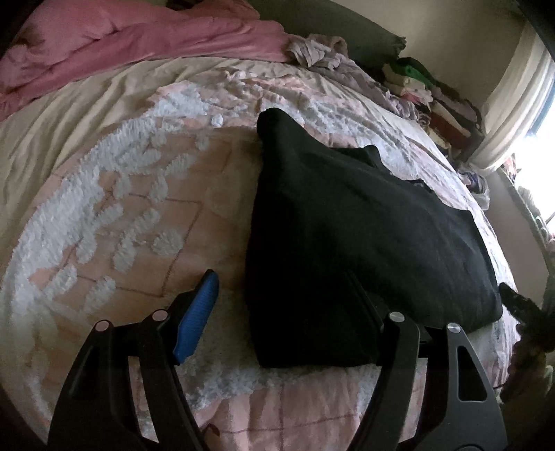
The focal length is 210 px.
Prompt: Give the pixel coordinates of a folded garment.
Response: x=347, y=243

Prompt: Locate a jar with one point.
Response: I'd need a view that shows the jar, and this one doesn't.

